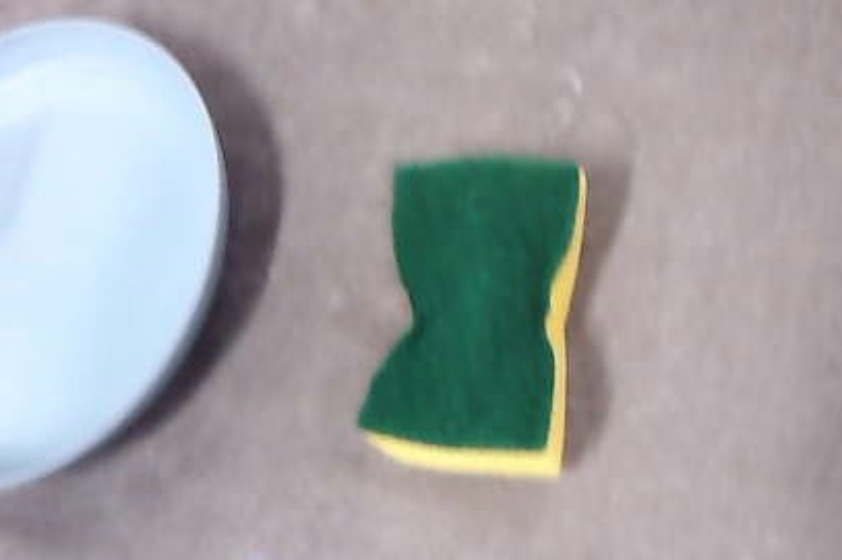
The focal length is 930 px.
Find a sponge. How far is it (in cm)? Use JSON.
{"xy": [472, 313], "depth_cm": 30.4}
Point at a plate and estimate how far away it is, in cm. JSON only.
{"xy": [27, 246], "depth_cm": 40.8}
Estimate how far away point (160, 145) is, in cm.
39.2
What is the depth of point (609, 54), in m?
0.348
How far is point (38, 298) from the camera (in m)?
0.400
